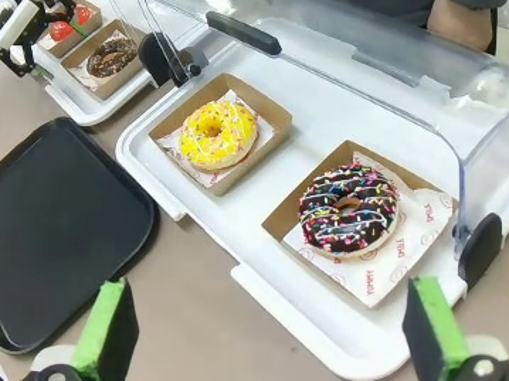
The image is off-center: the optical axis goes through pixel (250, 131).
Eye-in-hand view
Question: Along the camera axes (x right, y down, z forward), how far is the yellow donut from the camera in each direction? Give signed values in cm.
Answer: (-3.7, 0.0, 59.9)

